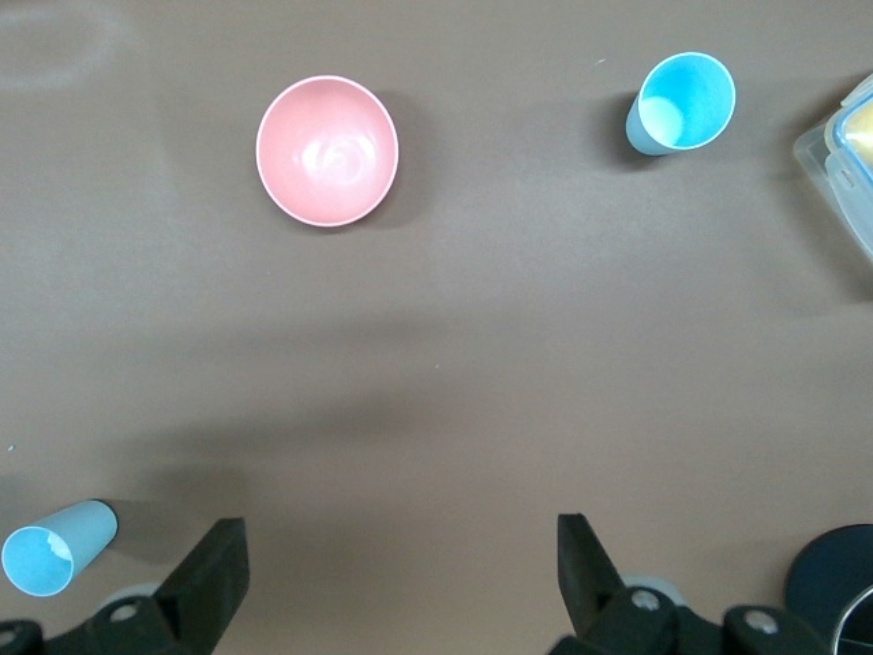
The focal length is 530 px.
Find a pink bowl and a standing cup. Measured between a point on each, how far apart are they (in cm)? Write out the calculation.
Pink bowl: pixel (328, 148), depth ≈ 51.3 cm
Standing cup: pixel (679, 104), depth ≈ 48.5 cm
Gap across the image ≈ 33.3 cm
Depth gap = 51.3 − 48.5 = 2.8 cm
Distance = √(gap across the image² + depth gap²) = √(33.3² + 2.8²) = 33.4 cm
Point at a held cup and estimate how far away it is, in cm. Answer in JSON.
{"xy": [57, 547], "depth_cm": 57.2}
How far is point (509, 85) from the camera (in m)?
0.503
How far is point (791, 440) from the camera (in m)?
0.530
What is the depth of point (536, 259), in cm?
52.6
